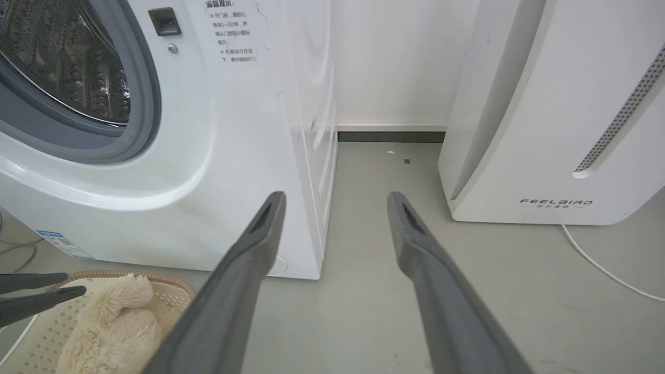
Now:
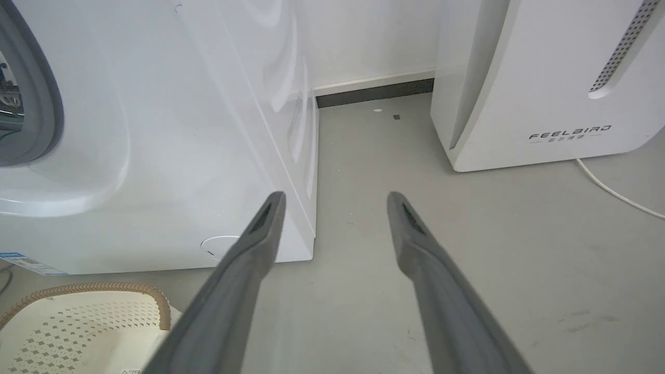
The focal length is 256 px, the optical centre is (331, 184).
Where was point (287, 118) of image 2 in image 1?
[320, 157]
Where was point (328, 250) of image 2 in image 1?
[333, 273]
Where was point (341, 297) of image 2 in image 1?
[339, 317]
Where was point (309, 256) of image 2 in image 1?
[317, 276]
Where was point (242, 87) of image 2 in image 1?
[301, 140]
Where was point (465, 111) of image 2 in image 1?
[468, 171]
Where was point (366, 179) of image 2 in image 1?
[374, 214]
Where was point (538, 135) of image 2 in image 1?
[528, 200]
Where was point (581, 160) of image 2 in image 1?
[565, 226]
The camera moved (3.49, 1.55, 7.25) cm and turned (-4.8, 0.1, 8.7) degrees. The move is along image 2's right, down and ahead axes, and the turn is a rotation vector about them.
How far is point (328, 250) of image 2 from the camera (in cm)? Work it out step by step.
In image 1: (333, 273)
Lens distortion: small
With the camera's turn undone = (333, 273) rotated by (4.8, -0.1, -8.7) degrees = (344, 248)
Parallax in x = 344 − 328 = 16 px
Pixels from centre = 344 − 331 = 13 px
Depth = (focal length × move right − pixels from centre × move ahead) / parallax = (256 × 3.49 − 13 × 7.25) / 16 = (893.44 − 94.25) / 16 = 799.19 / 16 = 49.9 cm
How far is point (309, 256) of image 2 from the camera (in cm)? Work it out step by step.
In image 1: (317, 276)
Lens distortion: small
With the camera's turn undone = (317, 276) rotated by (4.8, -0.1, -8.7) degrees = (329, 254)
Parallax in x = 329 − 309 = 20 px
Pixels from centre = 329 − 331 = -2 px
Depth = (focal length × move right − pixels from centre × move ahead) / parallax = (256 × 3.49 − (-2) × 7.25) / 20 = (893.44 − (-14.5)) / 20 = 907.94 / 20 = 45.4 cm
